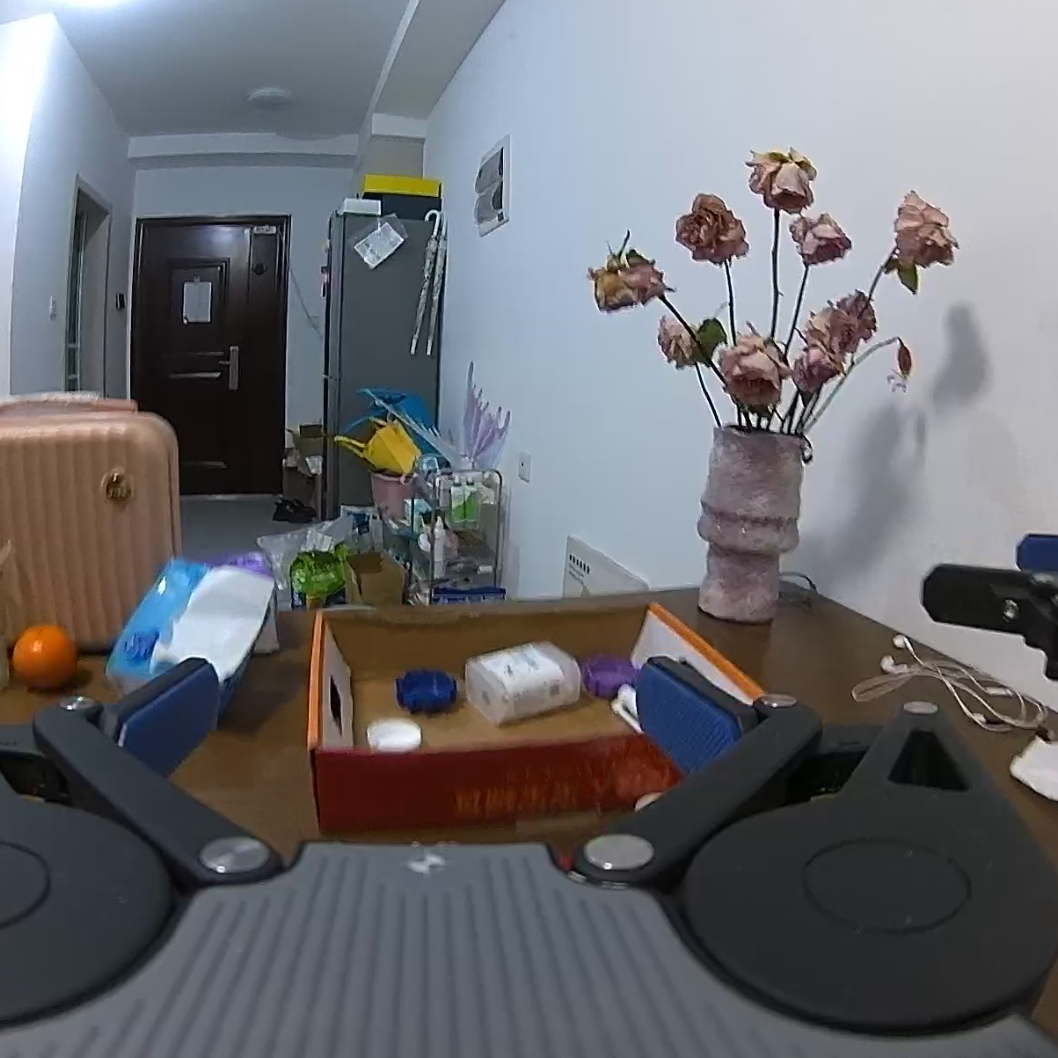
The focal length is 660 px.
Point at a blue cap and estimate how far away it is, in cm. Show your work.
Location: (429, 689)
Opposite edges: (396, 692), (458, 692)
Size in the image = 458 − 396 = 62 px
Physical size ≈ 5.4 cm
Depth = focal length × physical size ÷ size in the image = 660 × 5.4 ÷ 62 = 57.5 cm
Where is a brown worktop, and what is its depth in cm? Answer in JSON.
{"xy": [249, 751], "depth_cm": 47.3}
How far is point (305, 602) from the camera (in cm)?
269.6
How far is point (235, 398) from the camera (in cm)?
467.7
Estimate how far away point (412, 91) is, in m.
3.061
